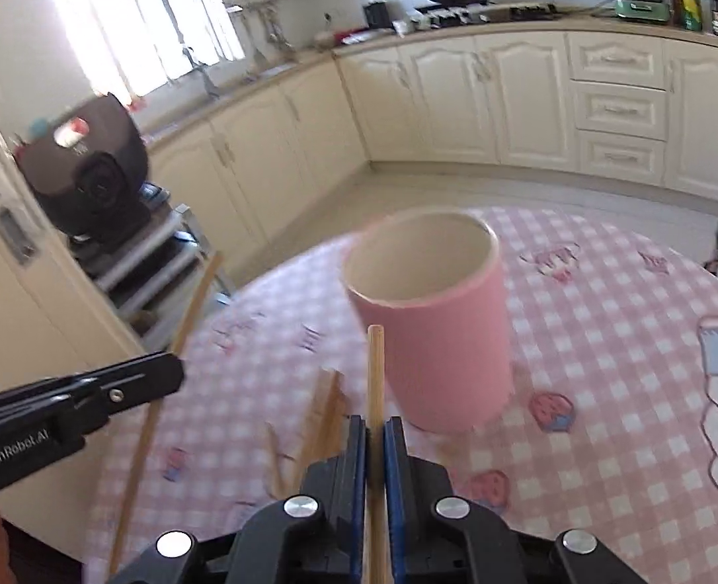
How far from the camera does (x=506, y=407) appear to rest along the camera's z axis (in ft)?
0.75

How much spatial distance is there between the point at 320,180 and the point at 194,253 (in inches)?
49.38

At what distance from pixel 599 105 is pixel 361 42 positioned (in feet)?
4.06

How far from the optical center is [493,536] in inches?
2.54

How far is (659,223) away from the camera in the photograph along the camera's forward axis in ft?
4.20

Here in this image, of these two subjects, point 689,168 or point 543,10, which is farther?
point 543,10

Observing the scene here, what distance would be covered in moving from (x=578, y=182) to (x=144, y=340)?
1788 millimetres

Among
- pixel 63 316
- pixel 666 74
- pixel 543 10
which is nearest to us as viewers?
pixel 63 316

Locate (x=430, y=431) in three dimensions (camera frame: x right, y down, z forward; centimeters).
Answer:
(4.2, 8.3, 23.2)

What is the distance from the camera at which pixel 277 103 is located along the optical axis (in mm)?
1747

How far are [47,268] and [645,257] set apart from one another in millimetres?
566

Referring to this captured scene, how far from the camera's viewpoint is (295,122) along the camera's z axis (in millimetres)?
1853

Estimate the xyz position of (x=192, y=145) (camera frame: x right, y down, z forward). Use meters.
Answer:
(-0.668, -0.599, 1.473)

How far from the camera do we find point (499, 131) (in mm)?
1721

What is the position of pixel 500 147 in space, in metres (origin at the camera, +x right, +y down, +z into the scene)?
(0.665, -0.700, 1.779)

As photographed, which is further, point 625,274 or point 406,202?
point 406,202

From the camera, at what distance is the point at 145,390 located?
6.29 inches

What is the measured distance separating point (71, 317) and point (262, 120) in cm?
157.1

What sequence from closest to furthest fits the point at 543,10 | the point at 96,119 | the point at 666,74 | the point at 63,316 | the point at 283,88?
the point at 63,316, the point at 96,119, the point at 666,74, the point at 543,10, the point at 283,88

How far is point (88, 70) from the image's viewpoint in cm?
152.8

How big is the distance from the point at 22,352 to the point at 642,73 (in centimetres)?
186.4

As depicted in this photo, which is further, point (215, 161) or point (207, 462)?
point (215, 161)

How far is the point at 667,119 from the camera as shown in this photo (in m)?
1.15
